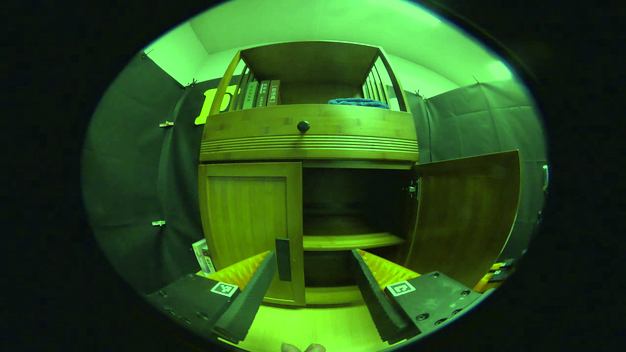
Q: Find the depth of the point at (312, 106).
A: Approx. 34.1 centimetres
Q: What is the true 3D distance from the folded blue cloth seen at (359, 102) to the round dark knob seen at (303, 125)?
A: Approx. 23.6 centimetres
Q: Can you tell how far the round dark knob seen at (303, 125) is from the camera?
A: Approx. 31.7 centimetres
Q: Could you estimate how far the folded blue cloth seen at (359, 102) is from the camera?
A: Approx. 41.5 centimetres
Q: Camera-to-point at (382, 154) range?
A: Approx. 32.8 centimetres
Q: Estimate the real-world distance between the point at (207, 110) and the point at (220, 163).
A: Approx. 75.3 centimetres
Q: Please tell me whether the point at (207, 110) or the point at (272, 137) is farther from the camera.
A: The point at (207, 110)
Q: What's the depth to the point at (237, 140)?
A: Approx. 34.3 centimetres
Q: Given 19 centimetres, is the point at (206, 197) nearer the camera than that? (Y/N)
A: N
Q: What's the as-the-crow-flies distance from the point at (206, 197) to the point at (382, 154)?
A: Approx. 45.9 centimetres
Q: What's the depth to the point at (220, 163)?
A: Approx. 35.1 centimetres
